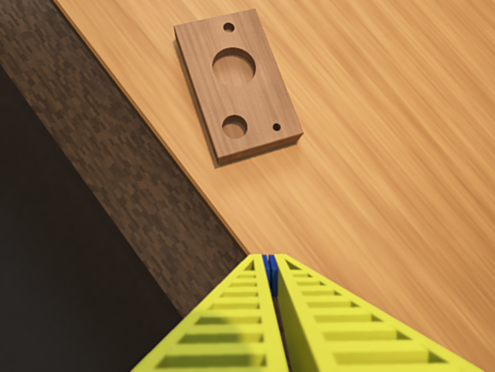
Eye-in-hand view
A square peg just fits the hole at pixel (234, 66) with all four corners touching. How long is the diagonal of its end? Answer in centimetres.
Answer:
Approximately 3 cm
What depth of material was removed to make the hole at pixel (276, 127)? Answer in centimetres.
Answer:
Approximately 1 cm
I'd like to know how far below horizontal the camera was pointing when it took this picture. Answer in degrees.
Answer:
Approximately 76°
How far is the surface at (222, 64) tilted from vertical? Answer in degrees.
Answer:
Approximately 90°
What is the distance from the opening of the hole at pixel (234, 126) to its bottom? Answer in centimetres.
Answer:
Approximately 1 cm
